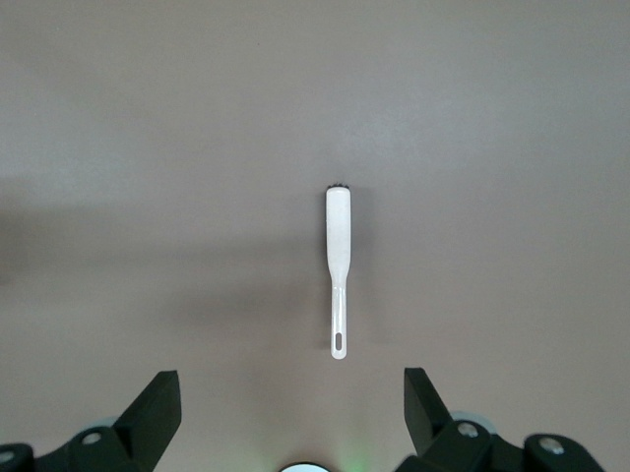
Locate the brush with one point.
=> x=339, y=265
Quick sanity check: point x=546, y=322 more than 10 in out from the camera?
=> yes
What's the z-distance of point x=338, y=199 from the camera?
=> 23.8 in
